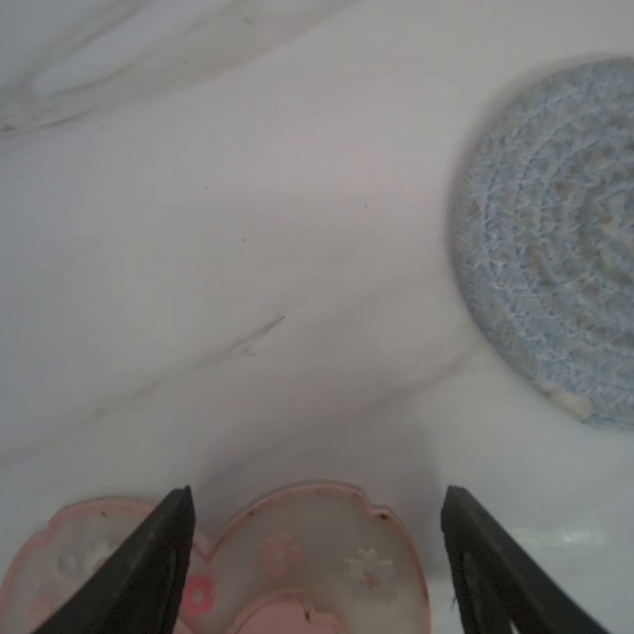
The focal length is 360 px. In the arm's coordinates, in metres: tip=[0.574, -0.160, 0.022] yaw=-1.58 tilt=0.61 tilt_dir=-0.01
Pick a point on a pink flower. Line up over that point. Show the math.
Pink flower: at (311, 548)
Spot straight below the gripper: (320, 500)
Offset right in the image ≈ -0.002 m
Offset up in the image ≈ -0.012 m
Image right, in the arm's axes = (cos(yaw), sin(yaw)) = (cos(-1.58), sin(-1.58)) = (-0.009, -1.000)
Image up, in the arm's axes = (-sin(yaw), cos(yaw)) = (1.000, -0.009)
Move = offset right × image right + offset up × image up = -0.002 × (-0.009, -1.000) + (-0.012) × (1.000, -0.009) = (-0.012, 0.002) m
New position = tip + move = (0.574, -0.160) + (-0.012, 0.002) = (0.562, -0.158) m
Length of the move = √((-0.012)² + 0.002²) = 0.012 m
Lined up already (within 0.02 m)? 0.012 < 0.02, so yes
